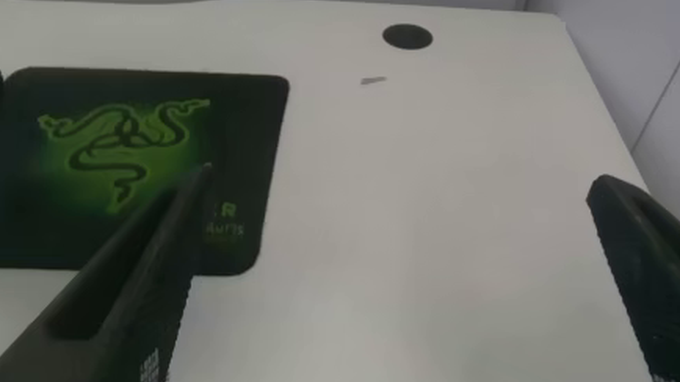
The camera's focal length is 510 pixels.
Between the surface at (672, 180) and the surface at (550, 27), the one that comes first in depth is the surface at (672, 180).
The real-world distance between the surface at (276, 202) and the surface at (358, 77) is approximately 197 millimetres.
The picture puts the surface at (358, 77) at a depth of 538 millimetres.
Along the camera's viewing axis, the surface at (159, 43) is 577 millimetres out.
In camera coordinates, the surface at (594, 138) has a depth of 471 millimetres.
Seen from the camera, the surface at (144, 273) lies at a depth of 90 millimetres.
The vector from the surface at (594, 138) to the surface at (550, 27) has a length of 223 millimetres.
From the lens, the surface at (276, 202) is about 406 millimetres away.
